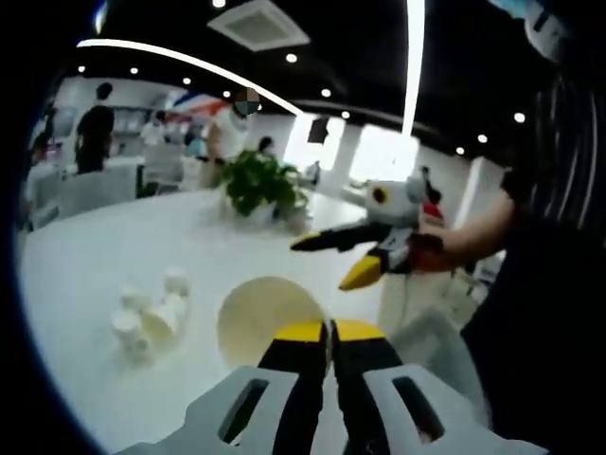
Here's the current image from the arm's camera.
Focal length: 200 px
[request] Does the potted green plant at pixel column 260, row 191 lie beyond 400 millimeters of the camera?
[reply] Yes.
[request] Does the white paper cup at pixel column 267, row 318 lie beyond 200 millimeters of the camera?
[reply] No.
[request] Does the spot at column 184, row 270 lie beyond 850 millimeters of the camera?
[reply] No.
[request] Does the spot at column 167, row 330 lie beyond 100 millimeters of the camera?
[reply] Yes.
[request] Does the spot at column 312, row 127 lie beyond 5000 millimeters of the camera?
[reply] No.
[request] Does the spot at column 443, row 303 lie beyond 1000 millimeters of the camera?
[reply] Yes.
